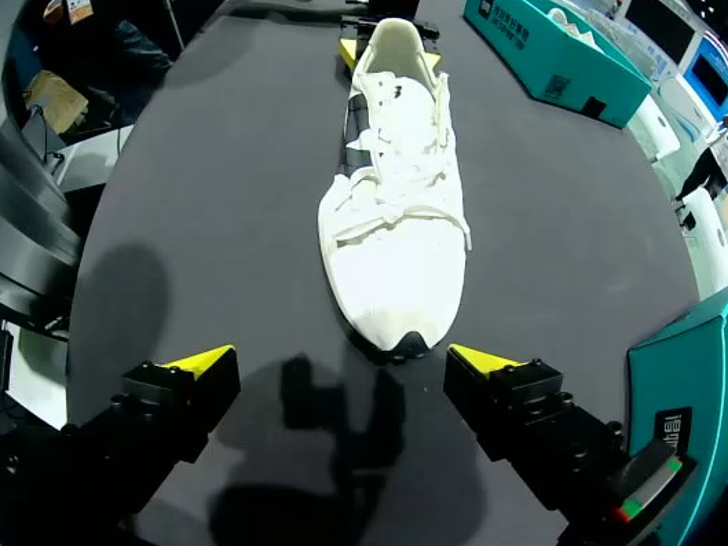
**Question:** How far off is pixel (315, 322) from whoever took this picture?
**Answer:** ~0.221 m.

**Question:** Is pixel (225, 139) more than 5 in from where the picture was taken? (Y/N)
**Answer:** Y.

